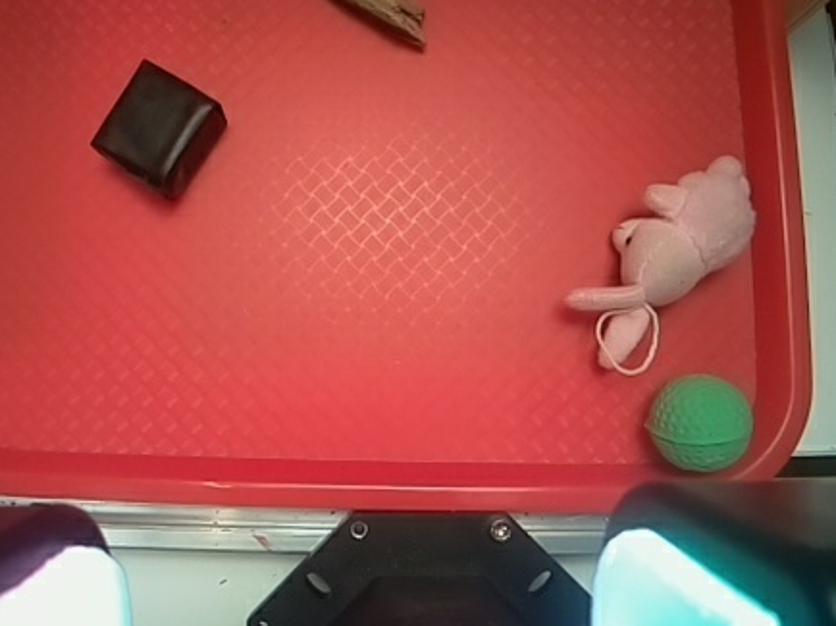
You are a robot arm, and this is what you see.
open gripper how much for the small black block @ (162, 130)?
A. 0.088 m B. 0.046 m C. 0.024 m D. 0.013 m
B.
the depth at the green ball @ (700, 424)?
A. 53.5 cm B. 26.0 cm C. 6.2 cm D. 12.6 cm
B.
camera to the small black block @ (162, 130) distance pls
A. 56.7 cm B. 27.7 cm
B.
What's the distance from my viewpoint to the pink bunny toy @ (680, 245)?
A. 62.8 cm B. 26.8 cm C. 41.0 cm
B.
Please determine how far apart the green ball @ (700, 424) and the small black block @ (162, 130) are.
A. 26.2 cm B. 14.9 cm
A.
